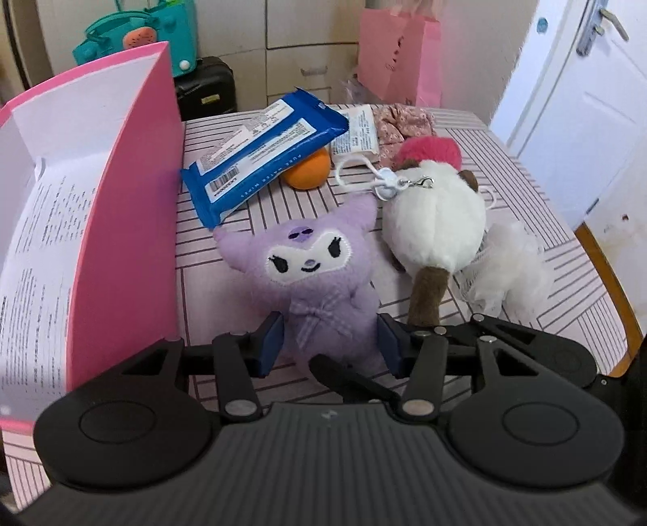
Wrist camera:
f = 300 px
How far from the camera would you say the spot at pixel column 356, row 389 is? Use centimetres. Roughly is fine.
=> about 13 cm
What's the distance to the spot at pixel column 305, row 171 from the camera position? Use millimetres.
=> about 229 mm
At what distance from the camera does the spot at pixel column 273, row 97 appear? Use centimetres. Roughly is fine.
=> about 100 cm
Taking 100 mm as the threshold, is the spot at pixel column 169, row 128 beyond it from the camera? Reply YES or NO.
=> YES
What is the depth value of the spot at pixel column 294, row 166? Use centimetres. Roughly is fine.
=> about 22 cm
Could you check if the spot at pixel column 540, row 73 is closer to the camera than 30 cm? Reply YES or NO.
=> NO
